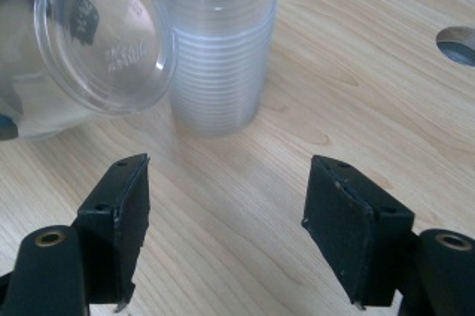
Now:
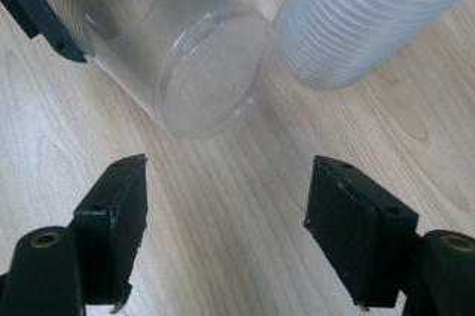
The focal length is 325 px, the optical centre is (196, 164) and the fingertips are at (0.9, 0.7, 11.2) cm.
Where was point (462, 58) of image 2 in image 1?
[329, 75]
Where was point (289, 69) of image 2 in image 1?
[195, 129]
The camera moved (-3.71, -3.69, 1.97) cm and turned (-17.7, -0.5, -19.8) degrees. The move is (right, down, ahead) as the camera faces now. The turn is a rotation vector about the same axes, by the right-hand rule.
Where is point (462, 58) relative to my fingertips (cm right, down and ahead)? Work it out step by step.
Same point in image 1: (329, 75)
Lens distortion: small
Corrected for the turn = (329, 75) rotated by (17.7, 0.5, 19.8) degrees = (392, 16)
Shift in x = 392 - 462 = -70 px
Pixels from centre = 392 - 196 = 196 px
Depth = (focal length * move right - pixels from centre * move ahead) / shift = (325 * (-3.71) - 196 * 1.97) / (-70) = (-1205.75 - 386.12) / (-70) = -1591.87 / (-70) = 22.7 cm
Right of the camera ~ 18.8 cm
Down from the camera ~ -7.4 cm
From the fingertips = (right, down, depth) - fingertips = (18.8, -7.4, 22.7) - (0.9, 0.7, 11.2) = (17.9, -8.1, 11.5) cm
Between the fingers? no
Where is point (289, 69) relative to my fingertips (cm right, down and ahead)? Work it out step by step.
Same point in image 1: (195, 129)
Lens distortion: small
Corrected for the turn = (195, 129) rotated by (17.7, 0.5, 19.8) degrees = (229, 25)
Shift in x = 229 - 289 = -60 px
Pixels from centre = 229 - 196 = 33 px
Depth = (focal length * move right - pixels from centre * move ahead) / shift = (325 * (-3.71) - 33 * 1.97) / (-60) = (-1205.75 - 65.01) / (-60) = -1270.76 / (-60) = 21.2 cm
Right of the camera = (x - centre x) * depth / focal length = (289 - 196) * 21.2 / 325 = 6.1 cm
Down from the camera = (y - centre y) * depth / focal length = (69 - 164) * 21.2 / 325 = -6.2 cm
From the fingertips = (right, down, depth) - fingertips = (6.1, -6.2, 21.2) - (0.9, 0.7, 11.2) = (5.2, -6.9, 10.0) cm
Between the fingers? no
